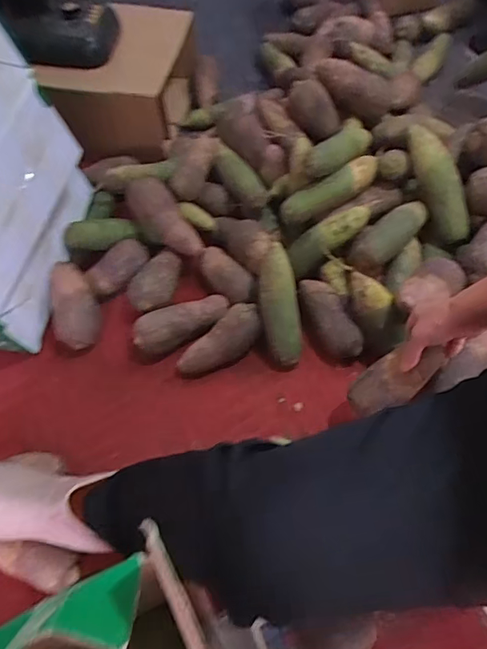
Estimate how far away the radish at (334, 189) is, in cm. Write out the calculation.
Endpoints: (281, 219), (377, 165)
Actual size: about 19.0 cm
Size in the image = sqrt((377 - 281)^2 + (219 - 165)^2) = 110 px
Focal length: about 460 px
Distance from the camera = focal length * actual size / size in the image = 460 * 19.0 / 110 = 79.5 cm
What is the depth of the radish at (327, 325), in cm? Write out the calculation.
Endpoints: (302, 280), (353, 359)
Actual size: about 15.7 cm
Size in the image = sqrt((353 - 302)^2 + (359 - 280)^2) = 94 px
Distance from the camera = focal length * actual size / size in the image = 460 * 15.7 / 94 = 76.8 cm
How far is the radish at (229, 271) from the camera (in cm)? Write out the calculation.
Endpoints: (200, 256), (251, 298)
Actual size: about 11.7 cm
Size in the image = sqrt((251 - 200)^2 + (298 - 256)^2) = 66 px
Distance from the camera = focal length * actual size / size in the image = 460 * 11.7 / 66 = 81.5 cm
